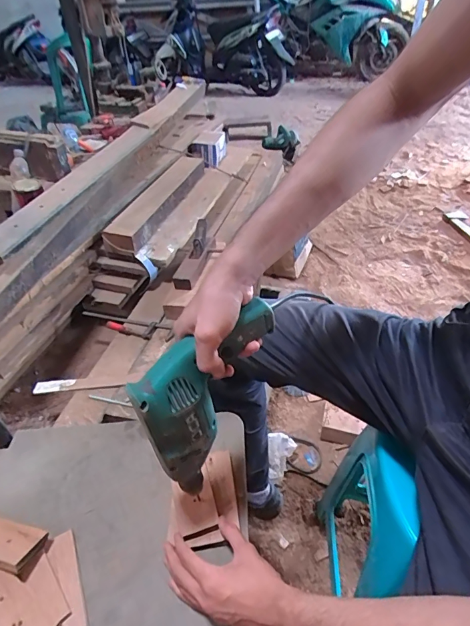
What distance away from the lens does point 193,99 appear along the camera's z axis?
208.0cm

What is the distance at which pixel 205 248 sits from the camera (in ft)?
4.632

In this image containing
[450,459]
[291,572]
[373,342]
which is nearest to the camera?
[450,459]

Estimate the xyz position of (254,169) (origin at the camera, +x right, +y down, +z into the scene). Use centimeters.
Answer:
(10.7, -80.8, 219.7)

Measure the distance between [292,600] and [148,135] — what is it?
1752 mm

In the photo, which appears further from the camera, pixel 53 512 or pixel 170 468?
pixel 53 512

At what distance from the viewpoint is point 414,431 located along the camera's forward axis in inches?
18.44

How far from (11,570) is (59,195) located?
40.78 inches

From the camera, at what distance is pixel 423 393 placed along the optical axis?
1.523ft

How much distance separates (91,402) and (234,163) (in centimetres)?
161.8

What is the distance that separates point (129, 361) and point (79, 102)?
1936mm

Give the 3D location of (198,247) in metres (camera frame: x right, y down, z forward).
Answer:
(-0.130, -0.232, 1.386)

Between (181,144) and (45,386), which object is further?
(181,144)

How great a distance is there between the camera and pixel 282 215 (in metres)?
0.391

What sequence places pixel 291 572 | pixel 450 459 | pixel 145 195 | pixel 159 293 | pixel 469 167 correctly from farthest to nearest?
pixel 469 167 → pixel 145 195 → pixel 159 293 → pixel 291 572 → pixel 450 459

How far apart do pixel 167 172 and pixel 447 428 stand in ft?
5.304

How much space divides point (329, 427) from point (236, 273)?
78.3 cm

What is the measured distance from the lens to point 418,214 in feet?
6.557

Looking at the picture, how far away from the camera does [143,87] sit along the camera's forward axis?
1961 millimetres

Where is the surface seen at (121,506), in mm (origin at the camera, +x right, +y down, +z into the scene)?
(-163, 280, 561)

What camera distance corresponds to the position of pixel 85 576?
0.495 m

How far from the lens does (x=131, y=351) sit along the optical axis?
1.190 meters

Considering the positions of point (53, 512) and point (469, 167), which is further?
point (469, 167)
